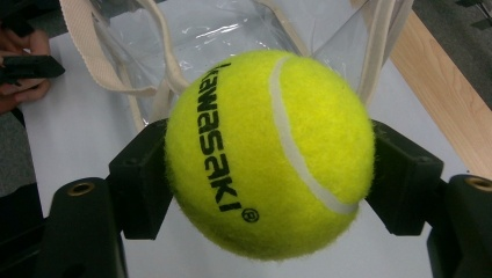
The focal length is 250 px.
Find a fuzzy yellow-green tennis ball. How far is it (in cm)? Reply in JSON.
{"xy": [270, 137], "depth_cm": 6.2}
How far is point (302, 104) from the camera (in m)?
0.065
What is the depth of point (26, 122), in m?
0.334
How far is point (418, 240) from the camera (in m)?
0.292
